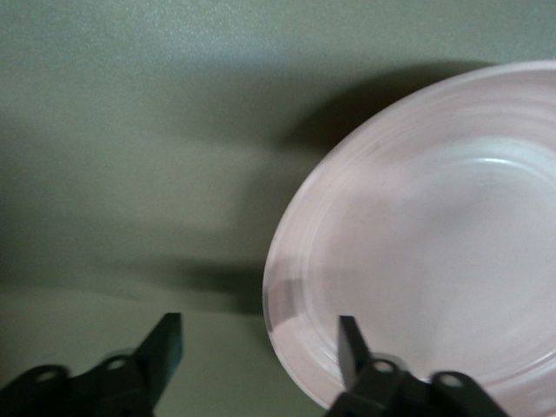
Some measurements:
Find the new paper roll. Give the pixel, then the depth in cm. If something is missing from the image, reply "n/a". n/a
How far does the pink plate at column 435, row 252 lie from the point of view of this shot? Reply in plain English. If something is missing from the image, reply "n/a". It's about 17.0 centimeters away.
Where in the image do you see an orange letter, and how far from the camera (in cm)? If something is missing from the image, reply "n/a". n/a
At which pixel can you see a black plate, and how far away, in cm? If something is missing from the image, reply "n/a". n/a
